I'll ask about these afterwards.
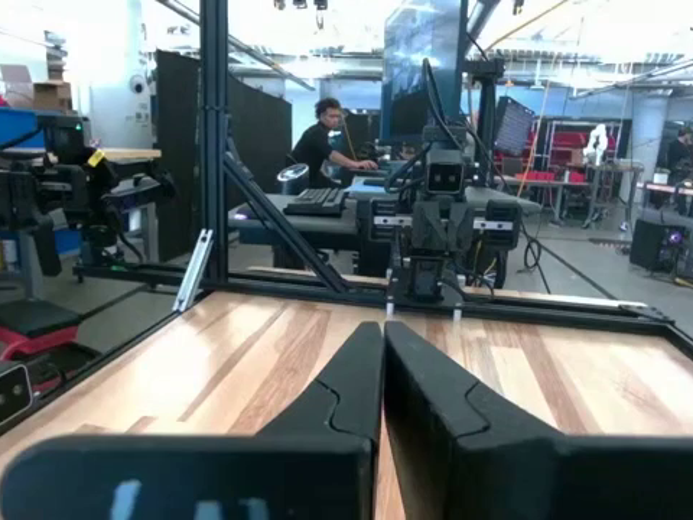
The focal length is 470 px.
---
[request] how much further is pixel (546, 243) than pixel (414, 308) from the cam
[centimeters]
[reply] 450 cm
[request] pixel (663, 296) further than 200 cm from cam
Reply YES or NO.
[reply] YES
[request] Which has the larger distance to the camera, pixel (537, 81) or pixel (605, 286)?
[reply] Pixel (537, 81)
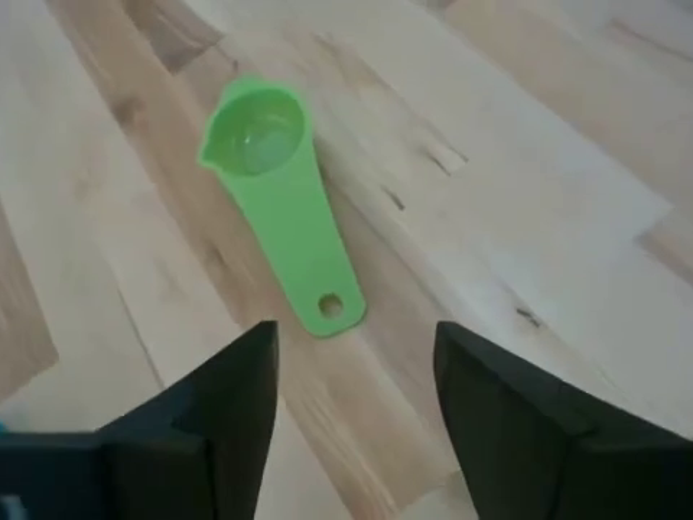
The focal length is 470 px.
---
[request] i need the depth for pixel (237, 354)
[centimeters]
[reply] 8 cm
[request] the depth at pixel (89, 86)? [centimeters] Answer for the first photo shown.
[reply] 380 cm
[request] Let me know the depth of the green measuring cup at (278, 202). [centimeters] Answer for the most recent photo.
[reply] 21 cm
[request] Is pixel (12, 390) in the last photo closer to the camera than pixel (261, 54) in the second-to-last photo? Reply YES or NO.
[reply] YES
